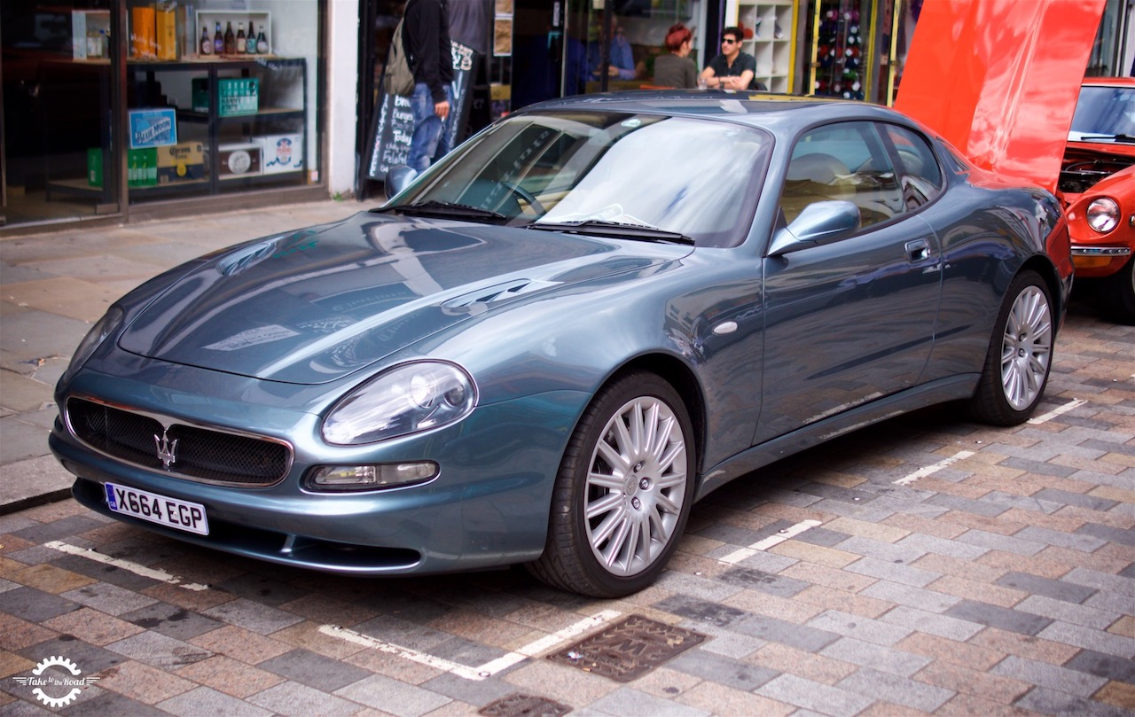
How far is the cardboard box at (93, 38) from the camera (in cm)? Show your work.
Opposite edges: (90, 9), (90, 59)
True size ≈ 38.6 cm
Apparent size = 59 - 9 = 50 px
Focal length ≈ 1340 px
Depth = focal length × true size / apparent size = 1340 × 38.6 / 50 = 1034.5 cm
